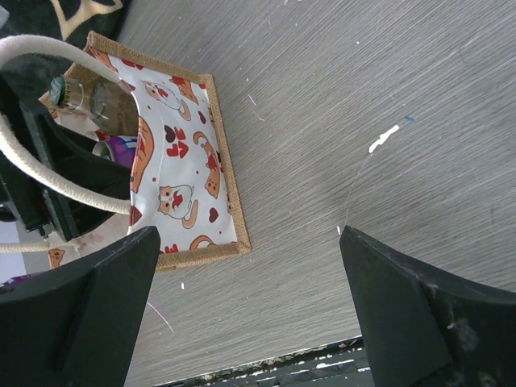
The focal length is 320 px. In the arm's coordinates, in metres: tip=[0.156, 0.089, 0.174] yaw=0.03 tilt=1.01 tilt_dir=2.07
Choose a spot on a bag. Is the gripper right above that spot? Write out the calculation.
Bag: pixel (183, 185)
Going straight down, the gripper lands at: (360, 214)
Error right in the image ≈ -0.134 m
Error up in the image ≈ 0.027 m
Image right, in the arm's axes = (cos(yaw), sin(yaw)) = (cos(0.03), sin(0.03)) = (1.000, 0.030)
Image up, in the arm's axes = (-sin(yaw), cos(yaw)) = (-0.030, 1.000)
Move = error right × image right + error up × image up = -0.134 × (1.000, 0.030) + 0.027 × (-0.030, 1.000) = (-0.135, 0.023) m
New position = tip + move = (0.156, 0.089) + (-0.135, 0.023) = (0.021, 0.112) m
Length of the move = √((-0.135)² + 0.023²) = 0.137 m
Lined up (within 0.02 m)? 0.137 ≥ 0.02, so no
